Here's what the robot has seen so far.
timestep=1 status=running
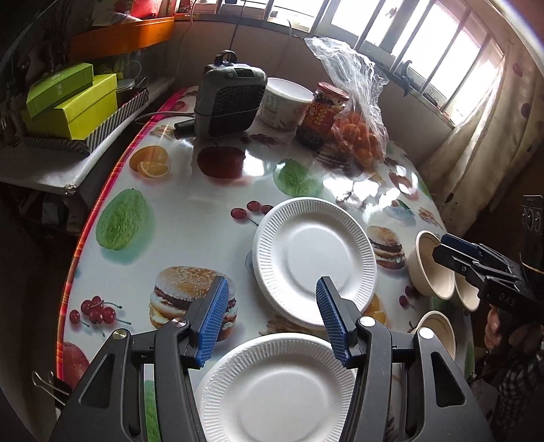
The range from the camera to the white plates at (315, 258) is 26 cm.
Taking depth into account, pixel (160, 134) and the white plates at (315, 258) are 33 cm apart.
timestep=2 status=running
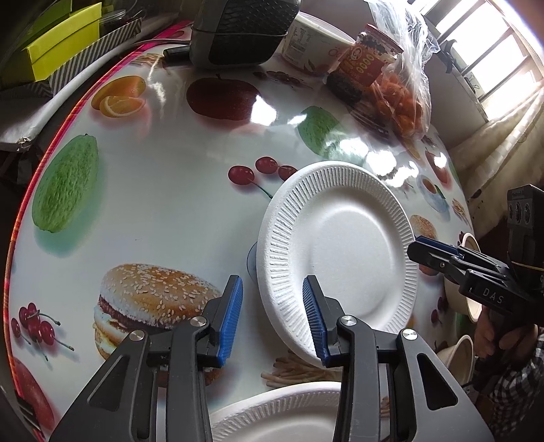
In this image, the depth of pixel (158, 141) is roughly 15 cm.
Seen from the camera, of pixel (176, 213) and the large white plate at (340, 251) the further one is the large white plate at (340, 251).
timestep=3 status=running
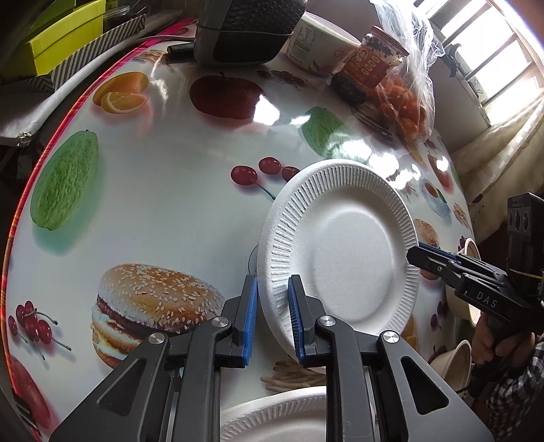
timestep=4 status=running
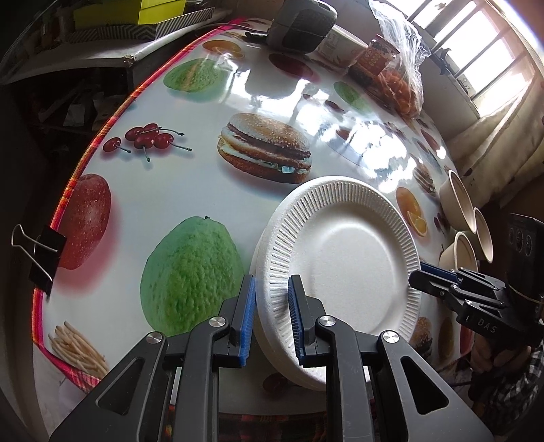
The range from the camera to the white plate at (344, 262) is 15 cm.
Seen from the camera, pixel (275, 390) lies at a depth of 12 cm.
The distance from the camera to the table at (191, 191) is 15 cm.
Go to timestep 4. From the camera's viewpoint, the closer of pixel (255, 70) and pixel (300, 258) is pixel (300, 258).
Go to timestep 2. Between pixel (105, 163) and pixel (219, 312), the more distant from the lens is pixel (105, 163).
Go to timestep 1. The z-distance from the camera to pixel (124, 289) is 18 cm.
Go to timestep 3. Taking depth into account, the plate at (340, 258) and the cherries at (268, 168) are 9 cm apart.
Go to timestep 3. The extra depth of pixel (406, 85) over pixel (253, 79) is 3 cm.
